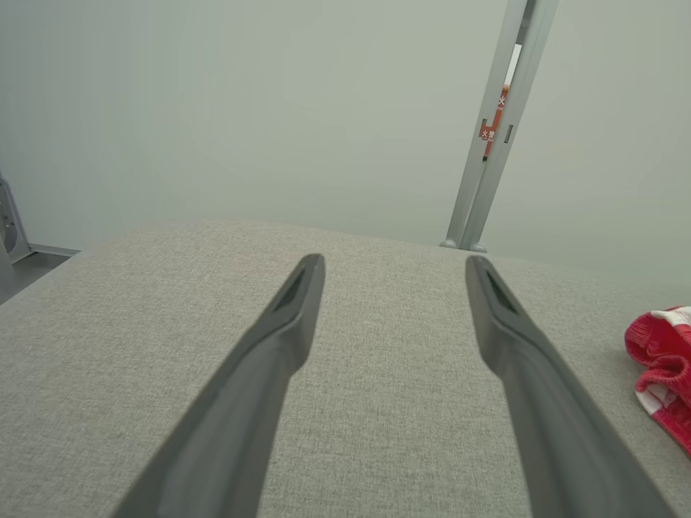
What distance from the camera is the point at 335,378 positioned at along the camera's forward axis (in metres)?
0.25

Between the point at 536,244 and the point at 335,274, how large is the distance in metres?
0.58

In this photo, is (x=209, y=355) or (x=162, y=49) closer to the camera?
(x=209, y=355)

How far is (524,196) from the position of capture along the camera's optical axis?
695 mm

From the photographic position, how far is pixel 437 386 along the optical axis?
0.25 m

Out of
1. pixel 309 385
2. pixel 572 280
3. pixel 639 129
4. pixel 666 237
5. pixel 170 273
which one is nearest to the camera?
pixel 309 385

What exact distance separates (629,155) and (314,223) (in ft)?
2.16

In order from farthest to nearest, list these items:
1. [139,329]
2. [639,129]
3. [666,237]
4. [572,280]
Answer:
[666,237], [639,129], [572,280], [139,329]

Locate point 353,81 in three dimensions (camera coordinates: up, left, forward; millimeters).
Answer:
(324, -16, 630)

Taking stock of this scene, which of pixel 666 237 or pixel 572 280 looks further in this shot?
pixel 666 237

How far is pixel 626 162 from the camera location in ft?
2.07

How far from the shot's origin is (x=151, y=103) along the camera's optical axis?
2.274 feet

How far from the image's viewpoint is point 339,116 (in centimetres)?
66.4

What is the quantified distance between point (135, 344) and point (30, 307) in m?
0.12

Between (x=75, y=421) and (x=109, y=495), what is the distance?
0.183ft

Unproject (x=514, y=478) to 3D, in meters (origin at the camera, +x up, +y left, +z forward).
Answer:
(-0.130, -0.099, 0.198)

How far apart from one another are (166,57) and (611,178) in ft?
2.91

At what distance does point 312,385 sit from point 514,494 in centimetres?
13.8

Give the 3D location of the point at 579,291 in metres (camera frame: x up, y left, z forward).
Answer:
(-0.039, -0.275, 0.383)

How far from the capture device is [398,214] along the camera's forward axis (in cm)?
75.0

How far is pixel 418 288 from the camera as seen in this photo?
351mm

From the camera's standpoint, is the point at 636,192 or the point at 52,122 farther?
the point at 52,122

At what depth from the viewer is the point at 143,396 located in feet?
0.77
